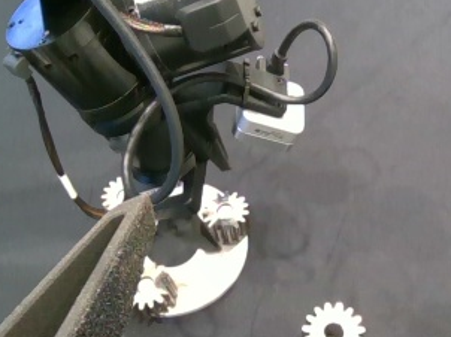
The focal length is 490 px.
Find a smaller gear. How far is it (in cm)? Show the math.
Pixel: (224, 210)
Opposite edges: (216, 197), (238, 241)
Size in the image = sqrt((238 - 216)**2 + (241 - 197)**2) = 49 px
Actual size ~ 4.7 cm
Depth = focal length * actual size / size in the image = 490 * 4.7 / 49 = 47.0 cm
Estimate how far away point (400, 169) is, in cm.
49.5
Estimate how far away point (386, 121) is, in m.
0.52
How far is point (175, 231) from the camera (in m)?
0.45
